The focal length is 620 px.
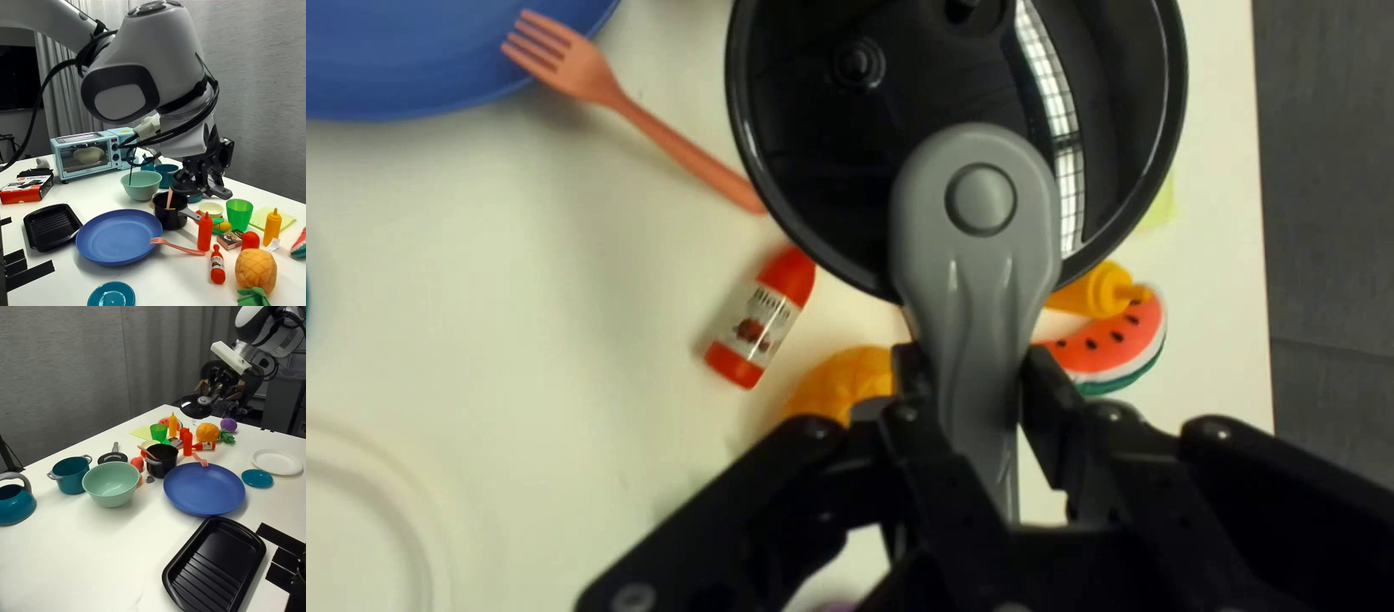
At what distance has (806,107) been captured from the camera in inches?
6.29

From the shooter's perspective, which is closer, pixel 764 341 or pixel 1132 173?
pixel 1132 173

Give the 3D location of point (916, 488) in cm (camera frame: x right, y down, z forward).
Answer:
(1.0, 2.8, 9.6)

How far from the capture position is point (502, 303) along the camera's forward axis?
0.306m

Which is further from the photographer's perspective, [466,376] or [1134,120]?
[466,376]

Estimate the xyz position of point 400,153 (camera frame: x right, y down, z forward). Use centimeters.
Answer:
(-20.4, -7.0, 28.2)

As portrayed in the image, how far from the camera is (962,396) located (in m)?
0.157

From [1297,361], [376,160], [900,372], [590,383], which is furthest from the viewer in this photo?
[1297,361]

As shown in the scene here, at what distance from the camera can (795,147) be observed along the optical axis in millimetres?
161

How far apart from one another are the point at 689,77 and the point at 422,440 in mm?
224

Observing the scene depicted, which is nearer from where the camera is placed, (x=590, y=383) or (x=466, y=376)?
(x=466, y=376)

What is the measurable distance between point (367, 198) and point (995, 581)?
1.051ft

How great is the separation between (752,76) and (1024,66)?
71 mm

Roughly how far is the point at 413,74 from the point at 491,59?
0.032m

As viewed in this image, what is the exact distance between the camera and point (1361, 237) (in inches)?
39.48

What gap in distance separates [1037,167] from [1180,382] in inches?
19.27

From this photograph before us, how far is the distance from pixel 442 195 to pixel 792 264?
0.168m

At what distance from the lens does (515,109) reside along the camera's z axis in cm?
30.0

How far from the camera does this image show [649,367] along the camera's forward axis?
1.121 ft

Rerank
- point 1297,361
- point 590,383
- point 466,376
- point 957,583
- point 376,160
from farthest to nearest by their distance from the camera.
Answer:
point 1297,361 > point 590,383 > point 466,376 > point 376,160 > point 957,583

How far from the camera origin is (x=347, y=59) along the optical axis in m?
0.266

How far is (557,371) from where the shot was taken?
1.052 ft

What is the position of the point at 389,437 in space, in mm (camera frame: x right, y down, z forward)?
(-216, 60, 291)
